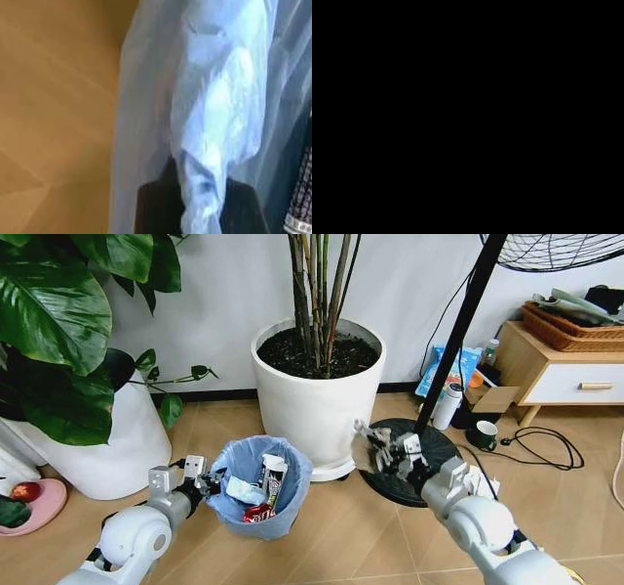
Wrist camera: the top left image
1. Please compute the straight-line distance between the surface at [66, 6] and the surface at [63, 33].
50 millimeters
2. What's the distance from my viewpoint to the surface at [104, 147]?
508 millimeters
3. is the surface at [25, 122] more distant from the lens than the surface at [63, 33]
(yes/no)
no
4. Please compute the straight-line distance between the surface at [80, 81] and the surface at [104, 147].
96 millimeters
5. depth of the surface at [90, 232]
446 millimeters
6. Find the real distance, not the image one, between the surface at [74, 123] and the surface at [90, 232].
129 millimeters
